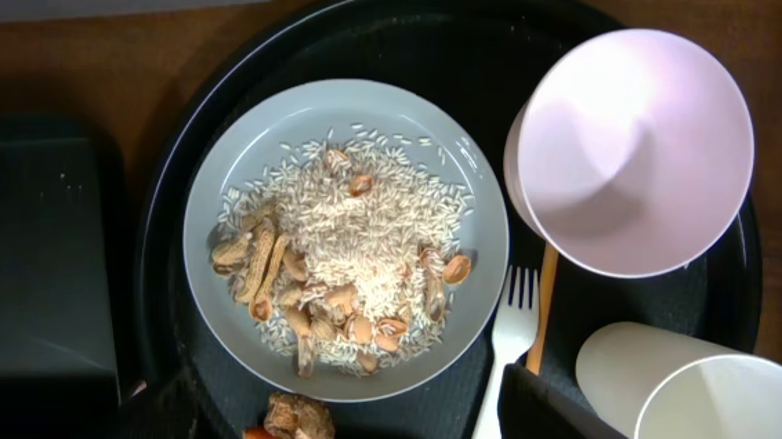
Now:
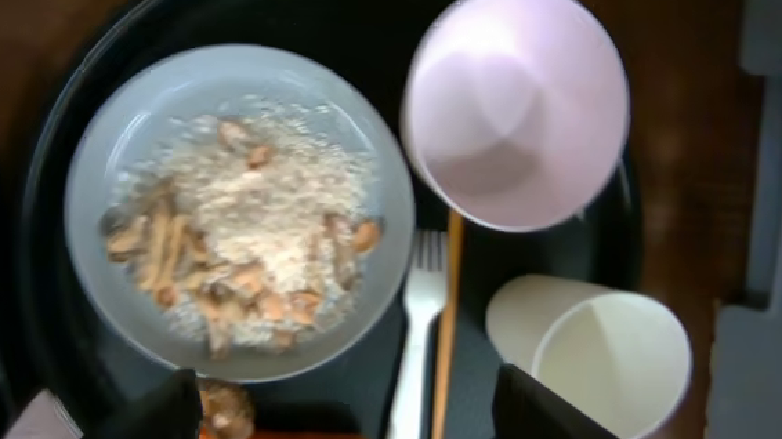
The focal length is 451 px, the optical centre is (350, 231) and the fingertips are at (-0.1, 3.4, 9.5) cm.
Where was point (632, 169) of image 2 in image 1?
[751, 221]
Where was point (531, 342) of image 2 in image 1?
[631, 403]
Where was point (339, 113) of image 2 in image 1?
[439, 147]
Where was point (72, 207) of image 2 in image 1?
[188, 219]
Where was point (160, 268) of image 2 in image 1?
[260, 283]
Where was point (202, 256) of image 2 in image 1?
[300, 275]
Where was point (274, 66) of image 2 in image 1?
[381, 100]
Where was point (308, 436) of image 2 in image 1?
out of view
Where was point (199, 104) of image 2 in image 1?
[308, 131]
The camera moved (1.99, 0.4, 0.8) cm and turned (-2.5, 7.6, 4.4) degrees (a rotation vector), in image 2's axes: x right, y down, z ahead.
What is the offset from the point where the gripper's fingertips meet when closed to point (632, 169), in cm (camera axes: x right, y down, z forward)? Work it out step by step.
Match in image 1: (751, 221)
Lens distortion: small, but the parallax is too slight for a reliable depth
Depth ≈ 26.9 cm
Right of the camera ≈ 17.0 cm
Down from the camera ≈ -3.8 cm
From the fingertips = (right, down, depth) - fingertips = (17.0, -3.8, 26.9) - (-0.1, 3.4, 9.5) = (17.1, -7.2, 17.4) cm
Between the fingers? no
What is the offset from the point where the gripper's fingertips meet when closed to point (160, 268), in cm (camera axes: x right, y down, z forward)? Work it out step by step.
Match in image 1: (260, 283)
Lens distortion: small
With the camera's turn undone = (260, 283) rotated by (2.5, -7.6, -4.4) degrees = (200, 274)
Disparity in x = 200 - 160 = 40 px
Pixels from centre = 200 - 350 = -150 px
Depth = (focal length × move right - pixels from centre × move ahead) / disparity = (451 × 1.99 - (-150) × 0.8) / 40 = (897.49 - (-120)) / 40 = 1017.49 / 40 = 25.4 cm
Right of the camera = (x - centre x) × depth / focal length = (160 - 350) × 25.4 / 451 = -10.7 cm
Down from the camera = (y - centre y) × depth / focal length = (268 - 231) × 25.4 / 451 = 2.1 cm
From the fingertips = (right, down, depth) - fingertips = (-10.7, 2.1, 25.4) - (-0.1, 3.4, 9.5) = (-10.6, -1.3, 15.9) cm
Between the fingers? no
